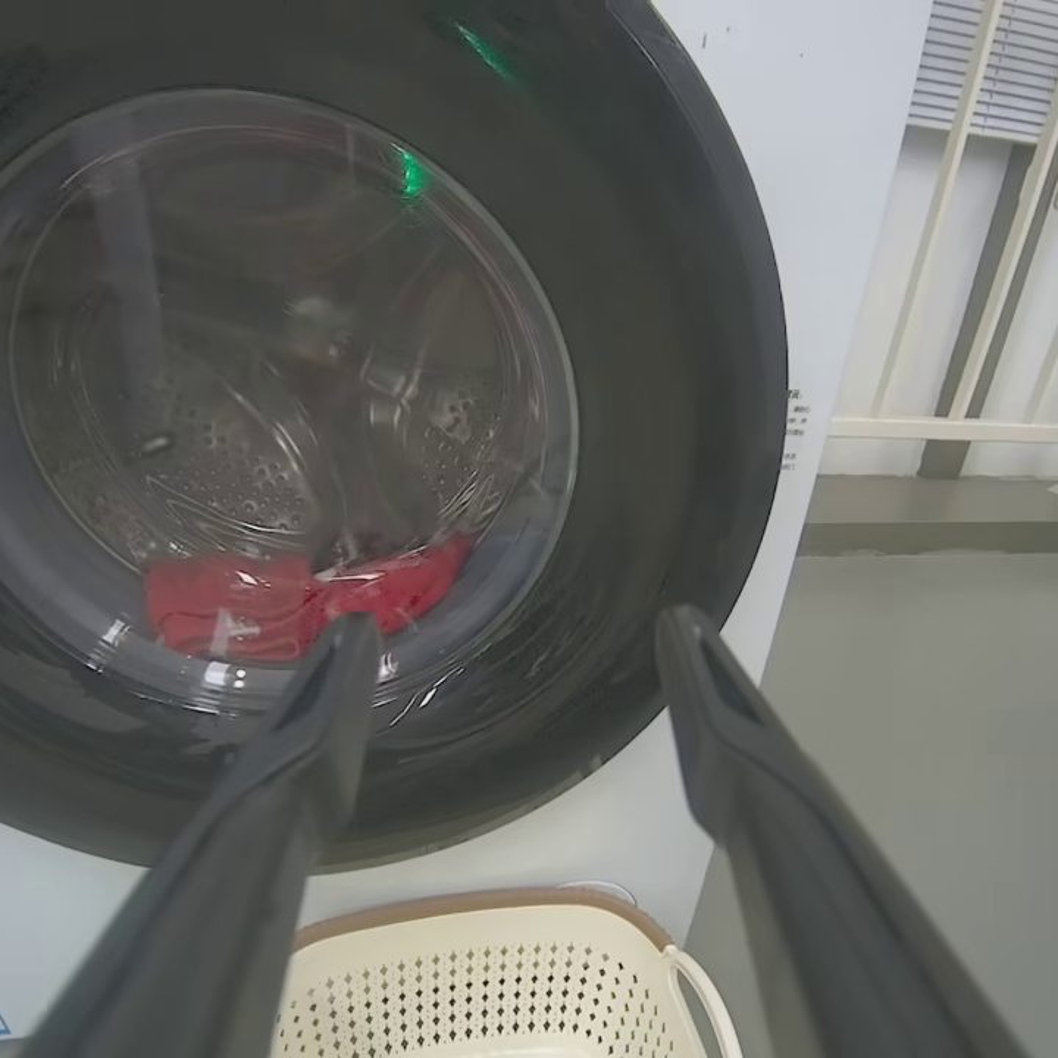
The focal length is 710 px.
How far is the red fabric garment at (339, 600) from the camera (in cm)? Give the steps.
Physical size ≈ 17.3 cm
Edge pixels: (149, 615), (445, 593)
Size in pixels = sqrt((445 - 149)^2 + (615 - 593)^2) = 297 px
Distance from the camera = focal length * physical size / size in pixels = 710 * 17.3 / 297 = 41.4 cm
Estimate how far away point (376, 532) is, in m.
0.436
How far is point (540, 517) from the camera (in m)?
0.399
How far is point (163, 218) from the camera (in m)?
0.320
